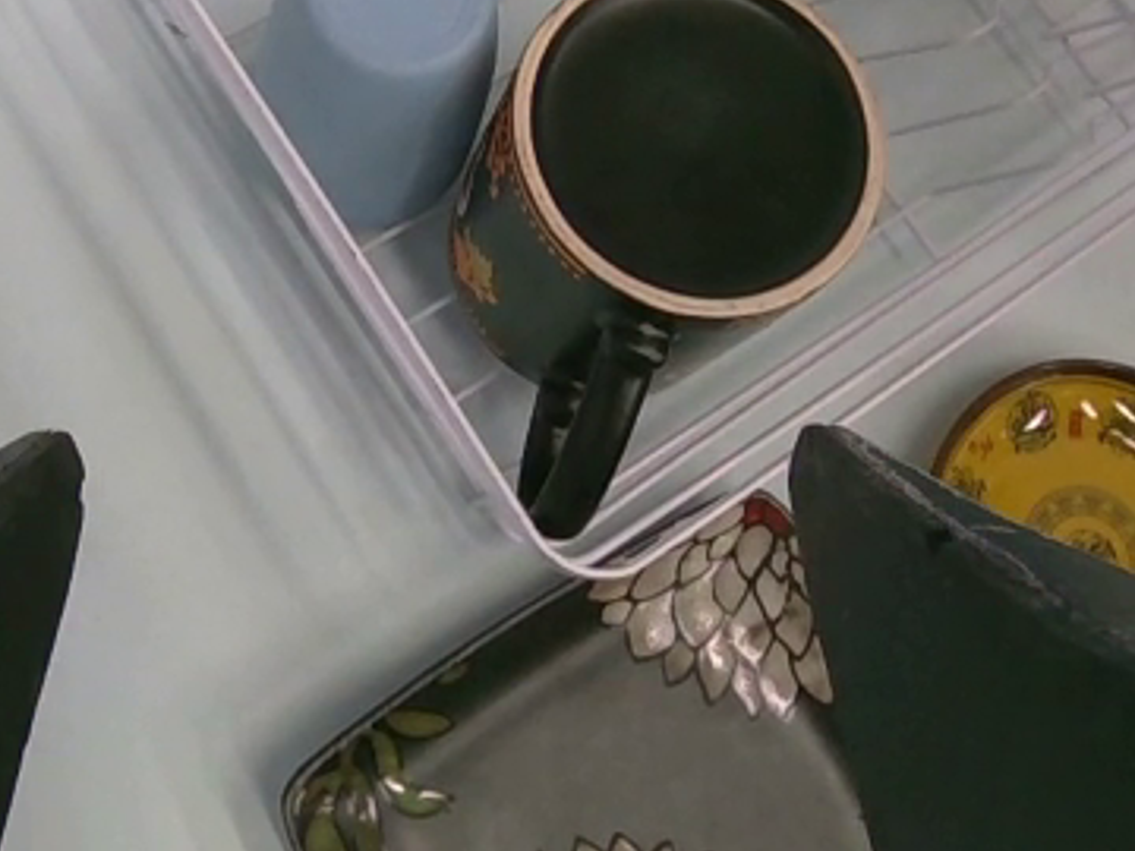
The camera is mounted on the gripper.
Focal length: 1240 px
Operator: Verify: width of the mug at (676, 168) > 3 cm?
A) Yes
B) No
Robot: A) Yes
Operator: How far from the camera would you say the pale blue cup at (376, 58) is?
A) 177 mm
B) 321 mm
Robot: B) 321 mm
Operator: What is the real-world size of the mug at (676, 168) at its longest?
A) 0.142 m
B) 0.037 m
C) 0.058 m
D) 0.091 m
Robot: A) 0.142 m
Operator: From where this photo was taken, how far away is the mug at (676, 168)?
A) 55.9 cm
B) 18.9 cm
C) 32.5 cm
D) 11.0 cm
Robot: C) 32.5 cm
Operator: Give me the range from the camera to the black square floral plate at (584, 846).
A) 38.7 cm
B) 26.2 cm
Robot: A) 38.7 cm
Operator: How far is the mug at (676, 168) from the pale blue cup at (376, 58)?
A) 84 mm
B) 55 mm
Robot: A) 84 mm
